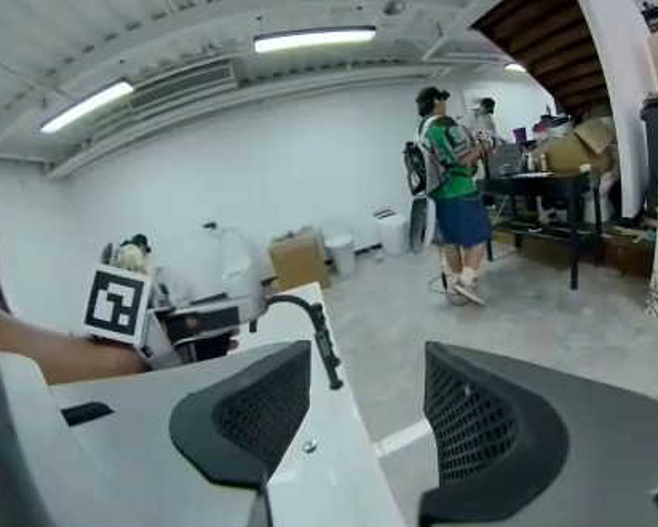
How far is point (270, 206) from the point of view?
129.28 inches

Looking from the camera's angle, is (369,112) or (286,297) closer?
(286,297)

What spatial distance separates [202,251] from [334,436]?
3.331 m

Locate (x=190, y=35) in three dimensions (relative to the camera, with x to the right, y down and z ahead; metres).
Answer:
(-1.392, -2.032, 1.548)

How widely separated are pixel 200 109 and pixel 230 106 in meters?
0.477

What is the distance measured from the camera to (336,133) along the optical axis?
3142 mm

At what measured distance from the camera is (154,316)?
206mm

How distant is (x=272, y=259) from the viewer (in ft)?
8.916

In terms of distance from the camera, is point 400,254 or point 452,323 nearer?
point 452,323

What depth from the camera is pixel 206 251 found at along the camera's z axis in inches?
130.11

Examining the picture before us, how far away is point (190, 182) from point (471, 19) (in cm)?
404.0

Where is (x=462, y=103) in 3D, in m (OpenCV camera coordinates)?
(2.292, -2.789, 3.245)

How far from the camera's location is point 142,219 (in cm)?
303.4

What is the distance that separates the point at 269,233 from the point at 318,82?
2155 millimetres

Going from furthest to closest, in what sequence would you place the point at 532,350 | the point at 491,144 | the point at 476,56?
1. the point at 476,56
2. the point at 491,144
3. the point at 532,350

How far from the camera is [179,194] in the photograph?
3.032m

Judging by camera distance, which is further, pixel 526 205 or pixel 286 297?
pixel 526 205

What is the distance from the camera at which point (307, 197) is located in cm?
332.8

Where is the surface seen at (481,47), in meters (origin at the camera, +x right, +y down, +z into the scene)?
(2.177, -3.165, 2.254)

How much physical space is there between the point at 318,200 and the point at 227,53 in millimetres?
2139

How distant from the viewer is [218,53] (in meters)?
1.938

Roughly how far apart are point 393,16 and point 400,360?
3.369 meters

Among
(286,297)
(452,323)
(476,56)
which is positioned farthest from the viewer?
(476,56)
